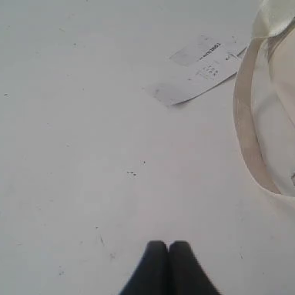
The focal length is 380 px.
<question>Say whether the strap at pixel (248, 131) is left of the gripper.</question>
<answer>no</answer>
<question>At what distance from the camera does the strap at pixel (248, 131) appear, in centimetres?</question>
<answer>The strap at pixel (248, 131) sits about 34.7 centimeters away.</answer>
